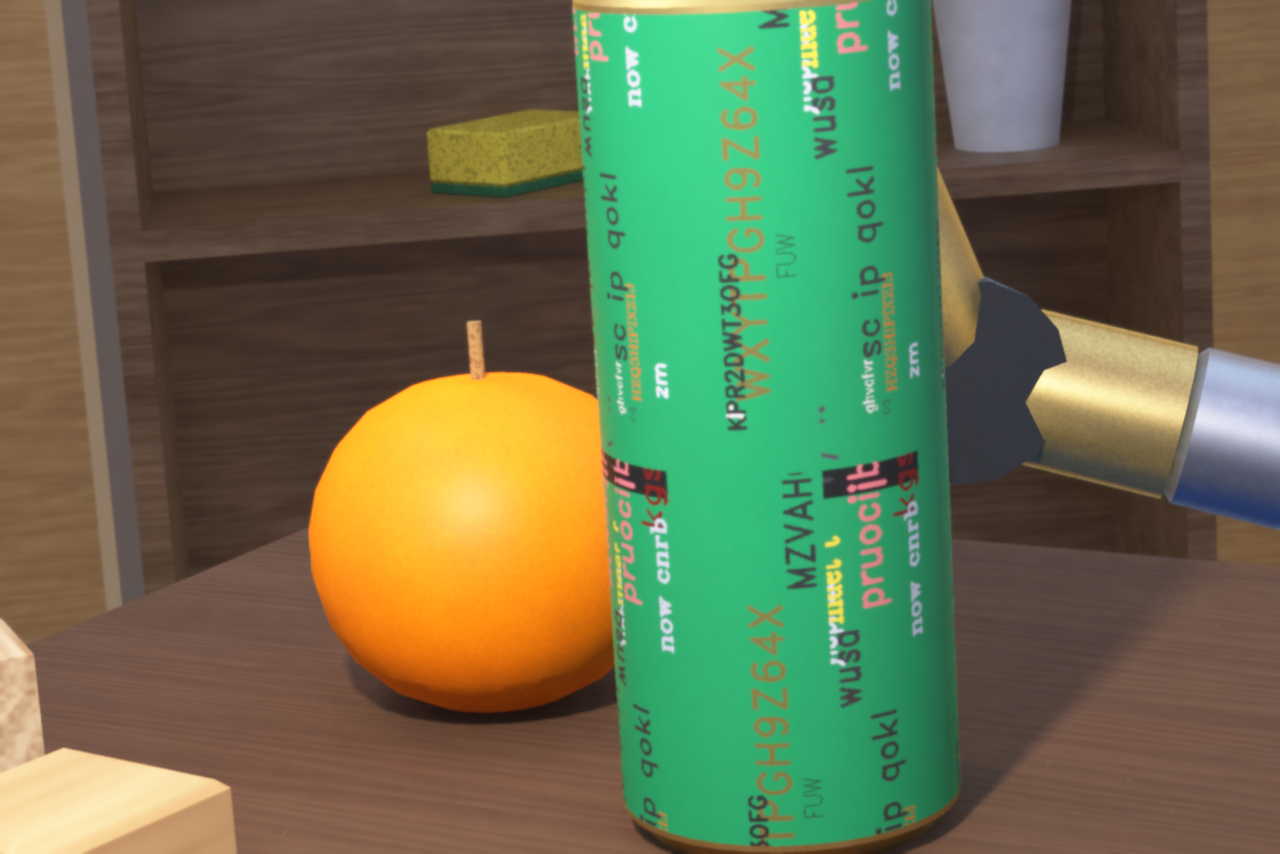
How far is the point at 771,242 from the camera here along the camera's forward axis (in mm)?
429

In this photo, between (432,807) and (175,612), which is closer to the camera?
(432,807)

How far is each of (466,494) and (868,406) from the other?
9.4 centimetres

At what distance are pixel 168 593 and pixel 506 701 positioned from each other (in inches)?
5.13

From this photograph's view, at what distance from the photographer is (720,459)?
43.7 cm

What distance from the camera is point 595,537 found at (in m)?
0.51

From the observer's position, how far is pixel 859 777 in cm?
44.8

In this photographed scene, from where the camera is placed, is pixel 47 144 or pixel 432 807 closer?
pixel 432 807

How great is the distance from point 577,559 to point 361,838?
2.50 inches

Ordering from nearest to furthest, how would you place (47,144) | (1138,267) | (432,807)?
1. (432,807)
2. (1138,267)
3. (47,144)

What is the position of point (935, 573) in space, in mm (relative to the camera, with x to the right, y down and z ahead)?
(45, 22, 453)

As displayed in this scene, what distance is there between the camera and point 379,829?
0.48 metres

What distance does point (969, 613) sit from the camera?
0.58 meters

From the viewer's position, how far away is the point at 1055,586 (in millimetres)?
593

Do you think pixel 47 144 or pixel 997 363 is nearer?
pixel 997 363

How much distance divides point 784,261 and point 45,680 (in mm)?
208

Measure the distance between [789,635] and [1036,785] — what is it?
0.06 metres

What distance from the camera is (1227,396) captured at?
0.82 metres

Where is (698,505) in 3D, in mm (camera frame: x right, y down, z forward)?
(9, 11, 440)

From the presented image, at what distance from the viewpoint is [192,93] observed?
174.7cm

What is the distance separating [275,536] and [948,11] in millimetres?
507

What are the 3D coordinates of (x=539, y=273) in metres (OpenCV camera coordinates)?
(-0.060, -0.091, 1.793)

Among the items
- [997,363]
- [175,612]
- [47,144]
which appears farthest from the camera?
[47,144]
